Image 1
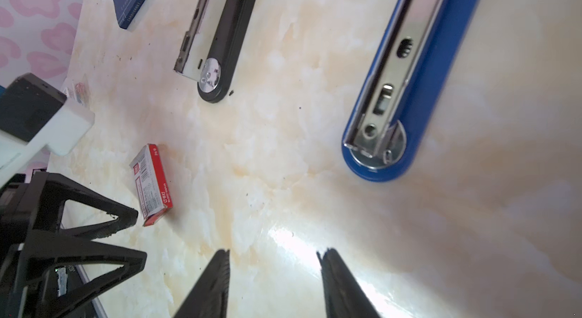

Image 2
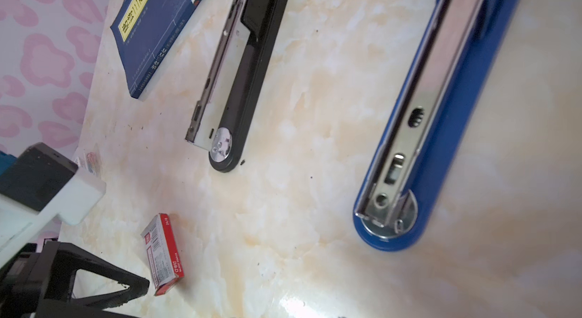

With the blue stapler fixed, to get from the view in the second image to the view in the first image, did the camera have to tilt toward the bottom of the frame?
yes

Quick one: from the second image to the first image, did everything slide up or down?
up

